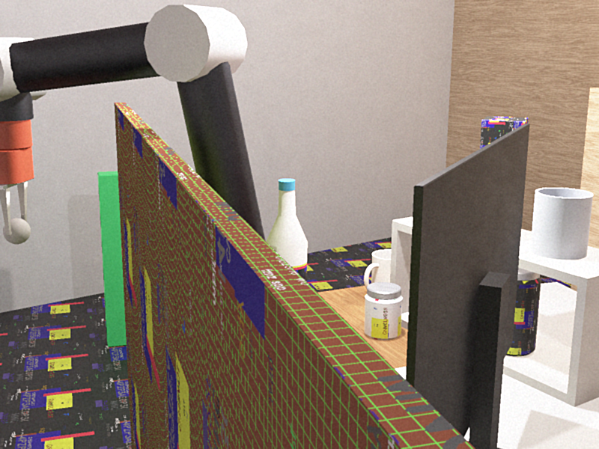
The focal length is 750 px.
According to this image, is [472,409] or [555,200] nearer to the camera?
[472,409]

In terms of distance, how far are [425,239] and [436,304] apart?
0.085 meters

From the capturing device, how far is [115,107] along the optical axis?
53.52 inches

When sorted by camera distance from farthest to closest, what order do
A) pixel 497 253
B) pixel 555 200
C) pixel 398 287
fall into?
1. pixel 398 287
2. pixel 555 200
3. pixel 497 253

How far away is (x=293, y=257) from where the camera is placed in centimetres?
135.5

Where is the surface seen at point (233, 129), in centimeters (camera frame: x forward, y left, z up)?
(95.9, 8.4, 12.1)

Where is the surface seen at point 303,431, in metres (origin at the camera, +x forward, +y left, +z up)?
(0.306, -0.002, -0.084)

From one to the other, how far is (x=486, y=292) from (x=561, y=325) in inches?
28.78

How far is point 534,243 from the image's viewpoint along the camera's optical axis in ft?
4.052

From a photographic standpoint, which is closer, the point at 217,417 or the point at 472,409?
the point at 217,417

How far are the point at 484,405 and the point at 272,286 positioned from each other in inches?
23.52

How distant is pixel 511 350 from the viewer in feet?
4.255

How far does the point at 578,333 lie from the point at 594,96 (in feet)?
2.435

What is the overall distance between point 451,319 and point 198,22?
1.518 feet

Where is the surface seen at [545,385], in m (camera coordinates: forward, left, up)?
(1.200, -0.392, -0.257)

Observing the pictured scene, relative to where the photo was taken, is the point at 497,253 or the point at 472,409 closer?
the point at 472,409

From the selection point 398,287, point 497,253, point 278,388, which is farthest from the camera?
point 398,287

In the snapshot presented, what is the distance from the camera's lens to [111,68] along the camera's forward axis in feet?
3.235

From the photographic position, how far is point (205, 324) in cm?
53.0

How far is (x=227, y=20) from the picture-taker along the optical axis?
96.2 cm

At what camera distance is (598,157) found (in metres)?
1.674

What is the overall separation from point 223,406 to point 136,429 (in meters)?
0.944

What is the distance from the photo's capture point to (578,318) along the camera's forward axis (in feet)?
3.710
